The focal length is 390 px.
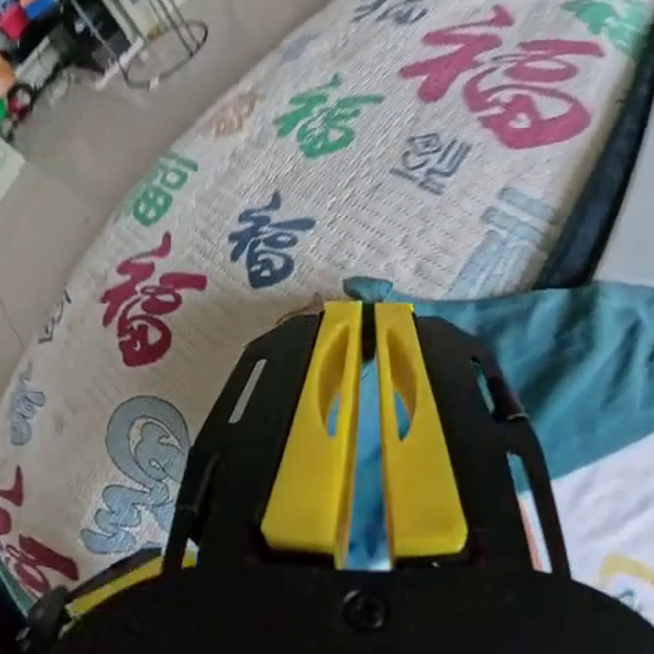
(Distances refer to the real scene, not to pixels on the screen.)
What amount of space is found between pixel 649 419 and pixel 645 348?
67 mm

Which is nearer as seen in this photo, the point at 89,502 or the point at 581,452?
the point at 581,452

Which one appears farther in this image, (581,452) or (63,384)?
(63,384)

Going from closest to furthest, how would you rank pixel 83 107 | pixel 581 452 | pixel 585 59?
1. pixel 581 452
2. pixel 585 59
3. pixel 83 107

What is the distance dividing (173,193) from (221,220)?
0.112 m

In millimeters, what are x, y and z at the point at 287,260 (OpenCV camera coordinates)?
(-46, -77, 446)

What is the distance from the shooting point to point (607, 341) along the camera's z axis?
0.299 metres

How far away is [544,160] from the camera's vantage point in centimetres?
39.1

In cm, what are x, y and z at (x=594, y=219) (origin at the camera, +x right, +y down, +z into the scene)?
(28.8, -11.8, 34.7)

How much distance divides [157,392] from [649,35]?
93.0cm

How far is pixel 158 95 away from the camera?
1.632 metres

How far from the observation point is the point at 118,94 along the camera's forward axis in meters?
1.758

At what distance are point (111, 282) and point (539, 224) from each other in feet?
1.826

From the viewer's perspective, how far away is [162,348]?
18.11 inches

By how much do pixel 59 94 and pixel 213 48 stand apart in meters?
1.331

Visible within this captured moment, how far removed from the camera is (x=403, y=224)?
1.368ft

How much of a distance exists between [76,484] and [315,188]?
1.642 ft

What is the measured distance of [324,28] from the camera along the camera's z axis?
0.575 meters

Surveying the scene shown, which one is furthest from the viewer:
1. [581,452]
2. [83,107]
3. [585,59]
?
[83,107]

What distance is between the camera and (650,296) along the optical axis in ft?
0.985

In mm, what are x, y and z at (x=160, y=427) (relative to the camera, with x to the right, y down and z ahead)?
(-199, 118, 433)

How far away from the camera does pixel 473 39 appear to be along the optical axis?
0.481 metres

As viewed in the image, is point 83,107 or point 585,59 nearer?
point 585,59
